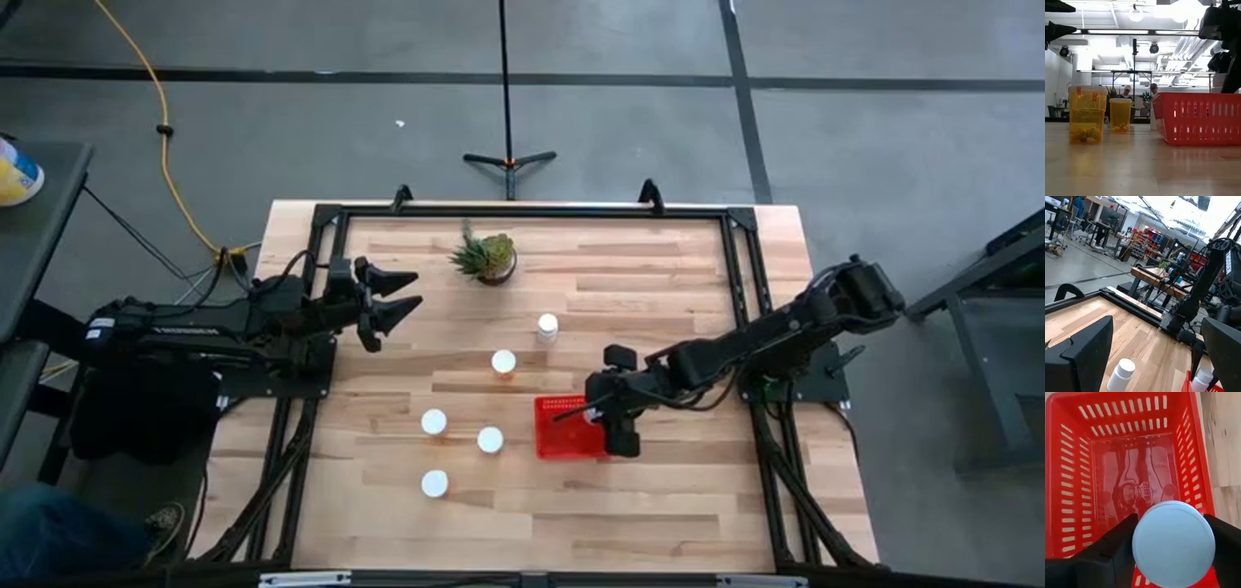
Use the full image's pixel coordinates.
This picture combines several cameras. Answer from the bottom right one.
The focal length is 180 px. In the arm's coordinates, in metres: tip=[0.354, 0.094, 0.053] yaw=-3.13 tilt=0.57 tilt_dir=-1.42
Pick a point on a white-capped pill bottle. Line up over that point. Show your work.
White-capped pill bottle: at (1173, 543)
Where the gripper would land: (1173, 519)
Gap right in the picture ~ 0.000 m
Gap up in the picture ~ -0.011 m
Picture right, in the arm's axes = (cos(yaw), sin(yaw)) = (cos(-3.13), sin(-3.13)) = (-1.000, -0.012)
Picture up, in the arm's axes = (-sin(yaw), cos(yaw)) = (0.012, -1.000)
Move = gap right * picture right + gap up * picture up = 0.000 * (-1.000, -0.012) + (-0.011) * (0.012, -1.000) = (0.000, 0.011) m
New position = tip + move = (0.354, 0.094) + (0.000, 0.011) = (0.354, 0.105) m
Distance to move = sqrt(0.000**2 + 0.011**2) = 0.011 m
Lined up before the move (within 0.02 m)? 0.011 < 0.02, so yes
